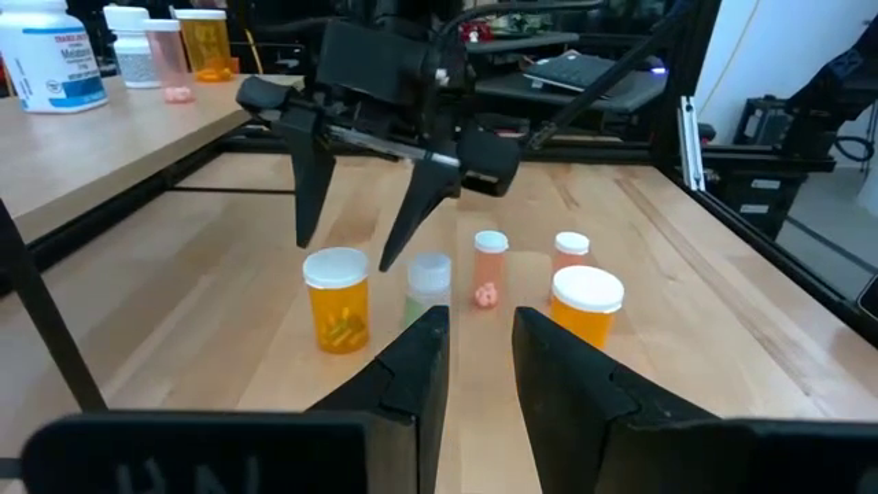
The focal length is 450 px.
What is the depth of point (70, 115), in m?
0.309
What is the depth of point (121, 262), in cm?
40.6
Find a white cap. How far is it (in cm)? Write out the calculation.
Pixel: (586, 287)
Edge pixels: (553, 289), (623, 289)
Apparent size = 623 - 553 = 70 px
Physical size ≈ 4.4 cm
Distance from the camera = focal length · physical size / apparent size = 450 · 4.4 / 70 = 28.3 cm
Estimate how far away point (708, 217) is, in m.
0.531
